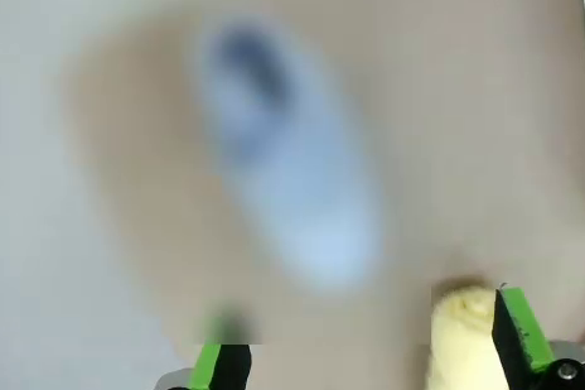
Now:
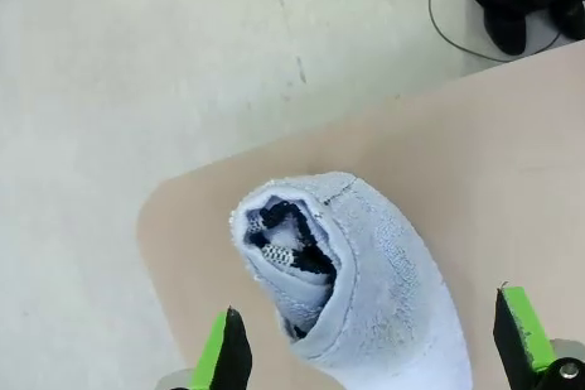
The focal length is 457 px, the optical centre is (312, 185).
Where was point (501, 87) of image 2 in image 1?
out of view
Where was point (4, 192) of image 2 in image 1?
out of view
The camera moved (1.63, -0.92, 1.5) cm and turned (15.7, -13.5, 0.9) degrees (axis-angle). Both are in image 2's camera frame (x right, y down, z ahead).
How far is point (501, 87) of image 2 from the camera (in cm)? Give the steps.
Match in image 1: out of view, so can't triangulate
Depth: about 28.9 cm
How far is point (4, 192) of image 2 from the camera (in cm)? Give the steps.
Match in image 1: out of view, so can't triangulate
Depth: about 114.6 cm
